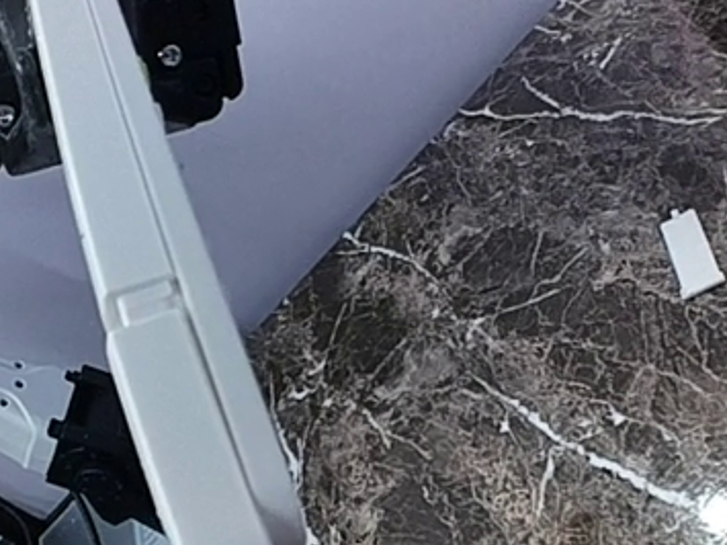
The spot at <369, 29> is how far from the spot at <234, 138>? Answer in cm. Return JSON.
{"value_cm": 16.3}

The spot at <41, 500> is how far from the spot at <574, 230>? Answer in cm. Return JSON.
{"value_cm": 61.3}

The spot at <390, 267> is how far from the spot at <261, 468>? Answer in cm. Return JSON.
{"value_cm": 50.3}

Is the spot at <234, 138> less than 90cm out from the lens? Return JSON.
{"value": true}

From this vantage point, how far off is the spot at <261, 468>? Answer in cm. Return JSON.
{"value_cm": 7.4}

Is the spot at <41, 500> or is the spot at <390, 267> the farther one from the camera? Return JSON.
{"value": "spot at <41, 500>"}

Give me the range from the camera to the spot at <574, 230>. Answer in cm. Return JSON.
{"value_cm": 45.5}

